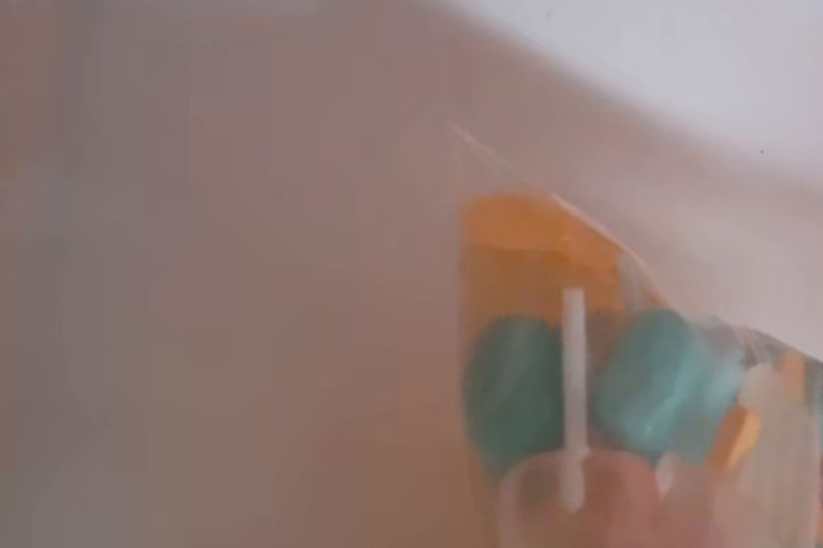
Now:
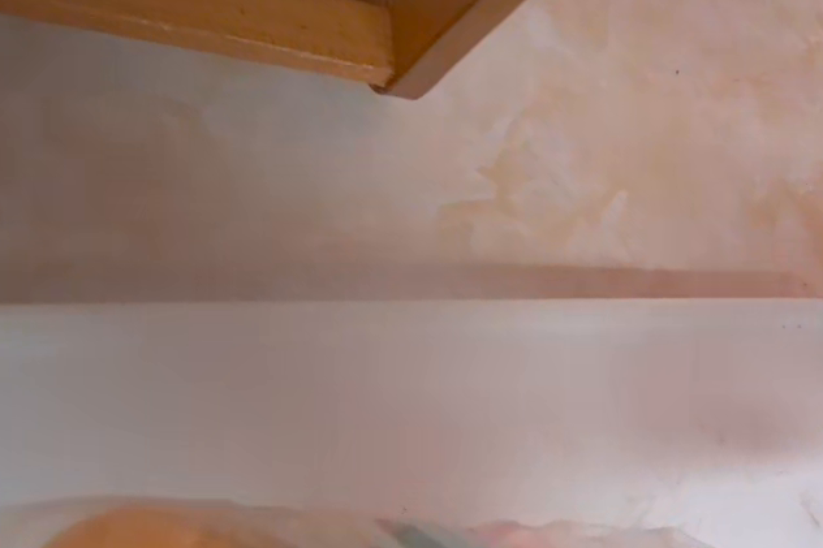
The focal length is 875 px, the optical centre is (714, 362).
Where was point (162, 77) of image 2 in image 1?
out of view
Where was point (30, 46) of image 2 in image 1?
out of view
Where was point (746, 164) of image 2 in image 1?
out of view
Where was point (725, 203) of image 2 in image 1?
out of view
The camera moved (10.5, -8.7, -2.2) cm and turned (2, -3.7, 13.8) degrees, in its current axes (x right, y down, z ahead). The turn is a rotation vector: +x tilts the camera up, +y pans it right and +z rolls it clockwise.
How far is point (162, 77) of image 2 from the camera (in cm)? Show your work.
Same point in image 1: out of view, so can't triangulate
Estimated depth: about 23.1 cm
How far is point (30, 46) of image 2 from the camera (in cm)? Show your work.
Same point in image 1: out of view, so can't triangulate
Estimated depth: about 21.3 cm
